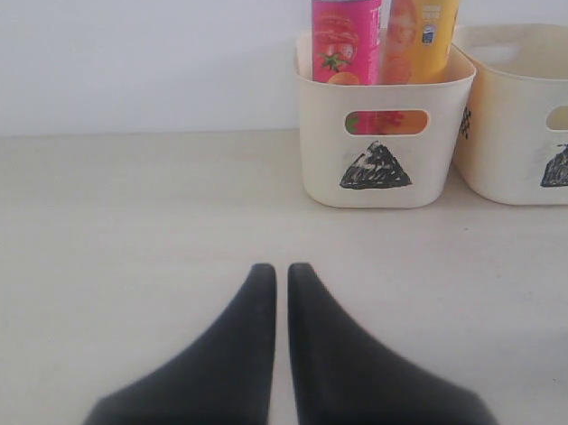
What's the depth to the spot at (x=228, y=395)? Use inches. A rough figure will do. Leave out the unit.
2
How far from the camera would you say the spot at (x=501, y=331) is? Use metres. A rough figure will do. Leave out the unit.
0.35
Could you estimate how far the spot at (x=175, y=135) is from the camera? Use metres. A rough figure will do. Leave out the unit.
0.68
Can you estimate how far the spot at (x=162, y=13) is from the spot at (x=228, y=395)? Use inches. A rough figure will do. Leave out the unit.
25
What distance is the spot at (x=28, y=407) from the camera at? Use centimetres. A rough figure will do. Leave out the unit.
30
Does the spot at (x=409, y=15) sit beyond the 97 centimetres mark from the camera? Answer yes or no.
No.
